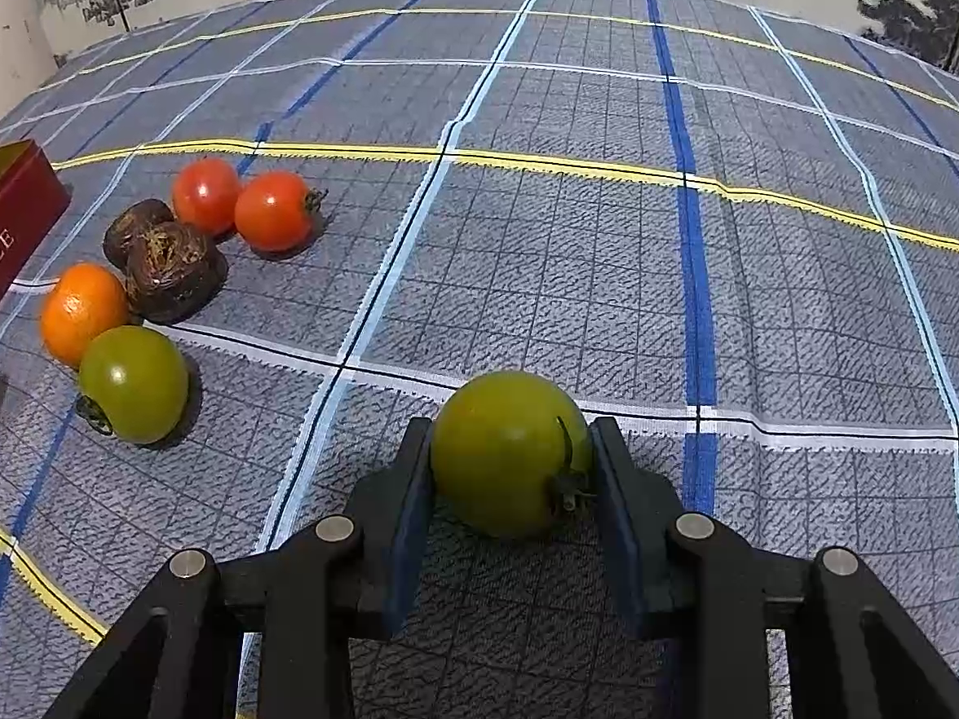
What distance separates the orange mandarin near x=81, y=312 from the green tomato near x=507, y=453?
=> 0.152 meters.
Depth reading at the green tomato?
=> 0.093 meters.
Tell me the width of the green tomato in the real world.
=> 0.034 meters.
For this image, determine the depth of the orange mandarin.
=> 0.126 meters.
